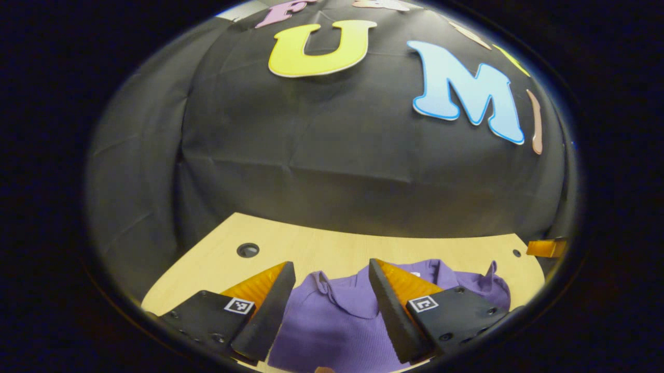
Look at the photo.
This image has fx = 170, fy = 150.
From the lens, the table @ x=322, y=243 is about 39.5 centimeters away.
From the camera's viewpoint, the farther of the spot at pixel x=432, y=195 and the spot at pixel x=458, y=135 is the spot at pixel x=432, y=195.
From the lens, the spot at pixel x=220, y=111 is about 38.2 centimeters away.
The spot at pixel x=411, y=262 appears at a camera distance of 33.3 centimeters.
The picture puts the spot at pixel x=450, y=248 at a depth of 36.2 centimeters.
